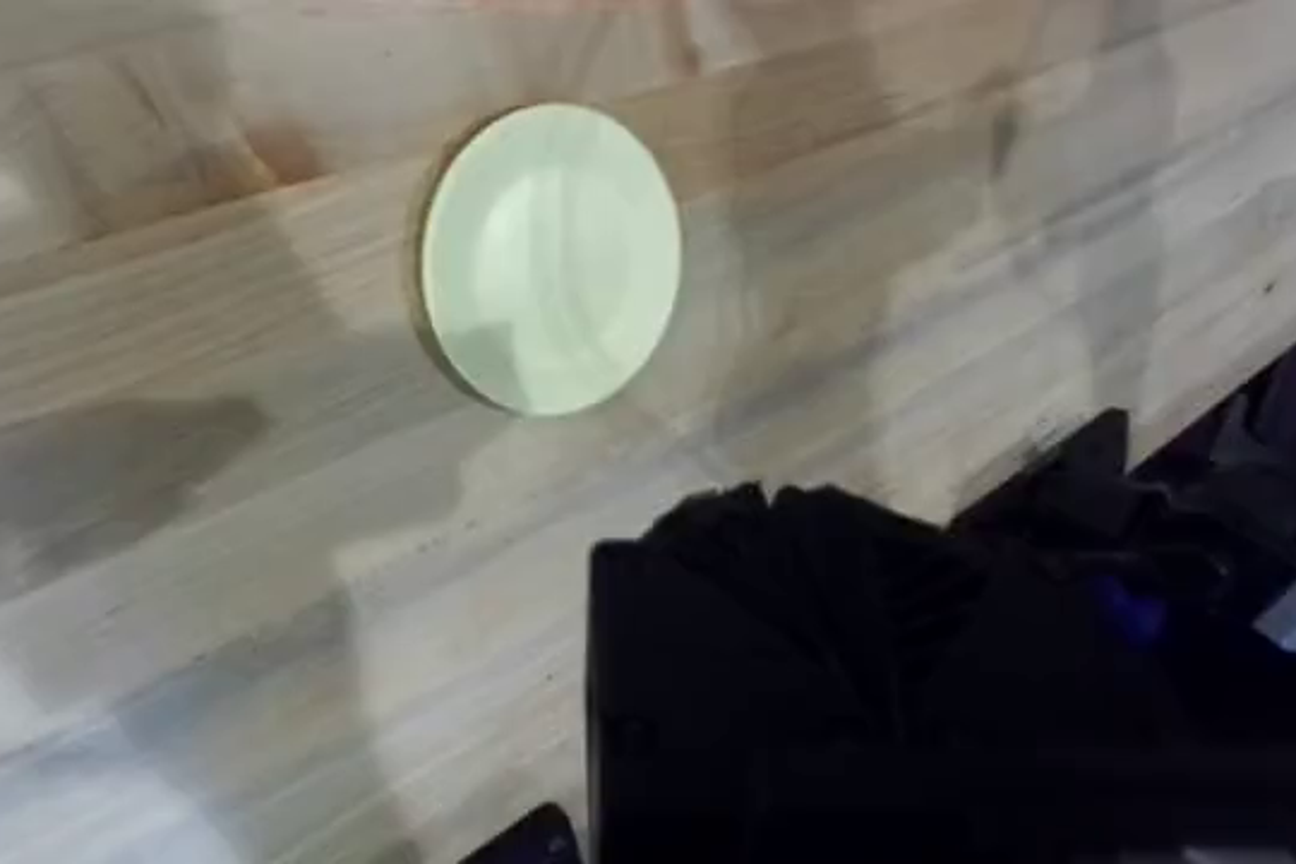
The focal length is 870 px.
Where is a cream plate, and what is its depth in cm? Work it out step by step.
Position in the image: (553, 243)
Opposite edges: (552, 106), (552, 414)
Size in the image = 414 - 106 = 308 px
Physical size ≈ 11.4 cm
Depth = focal length · physical size / size in the image = 870 · 11.4 / 308 = 32.2 cm
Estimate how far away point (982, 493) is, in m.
0.555
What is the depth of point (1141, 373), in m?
0.640
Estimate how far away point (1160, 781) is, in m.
0.106
